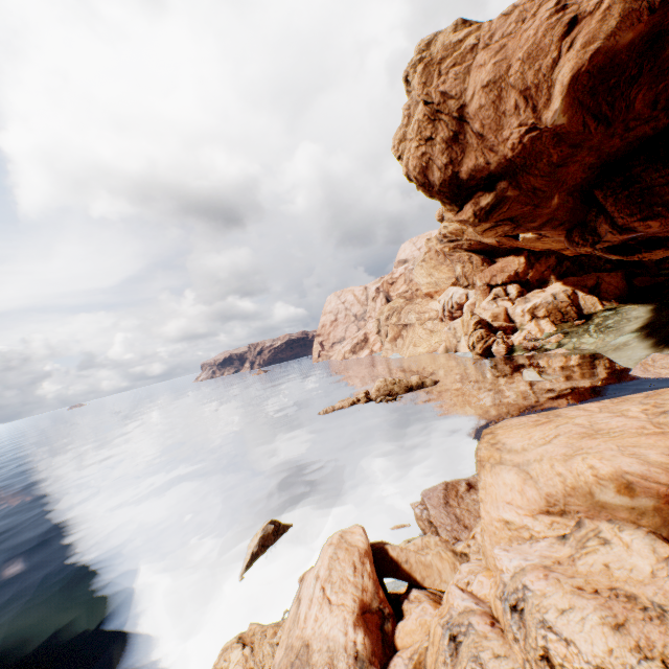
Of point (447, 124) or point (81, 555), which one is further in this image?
point (447, 124)

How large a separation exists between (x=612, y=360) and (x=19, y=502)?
71394 mm

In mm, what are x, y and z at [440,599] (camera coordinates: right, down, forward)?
(2238, 5589, 7055)

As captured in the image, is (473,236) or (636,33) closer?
(636,33)

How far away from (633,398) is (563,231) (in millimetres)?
38612

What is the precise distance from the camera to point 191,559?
763 inches

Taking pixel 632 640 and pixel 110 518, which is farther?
pixel 110 518

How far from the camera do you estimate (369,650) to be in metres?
5.84

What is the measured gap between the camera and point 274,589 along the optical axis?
15391 mm

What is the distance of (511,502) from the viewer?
5840 mm

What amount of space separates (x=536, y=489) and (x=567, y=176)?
31.0 meters

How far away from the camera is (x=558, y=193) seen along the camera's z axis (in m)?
28.8

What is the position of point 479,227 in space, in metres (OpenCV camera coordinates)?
(15.61, -11.55, 36.06)

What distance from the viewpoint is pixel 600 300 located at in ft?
179

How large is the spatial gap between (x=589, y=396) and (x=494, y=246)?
5022cm

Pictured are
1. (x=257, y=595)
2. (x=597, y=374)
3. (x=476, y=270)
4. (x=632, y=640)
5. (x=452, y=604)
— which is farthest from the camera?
(x=476, y=270)

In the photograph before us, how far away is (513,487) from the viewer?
19.3ft

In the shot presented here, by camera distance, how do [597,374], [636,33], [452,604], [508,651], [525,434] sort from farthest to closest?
[597,374], [636,33], [525,434], [452,604], [508,651]

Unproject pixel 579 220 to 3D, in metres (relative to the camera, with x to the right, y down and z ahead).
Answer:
(23.79, -11.11, 32.47)

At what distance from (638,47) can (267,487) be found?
3878 cm

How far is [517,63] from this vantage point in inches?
924

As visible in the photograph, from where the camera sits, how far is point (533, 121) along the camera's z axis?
23719mm

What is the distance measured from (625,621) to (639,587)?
1.87 ft
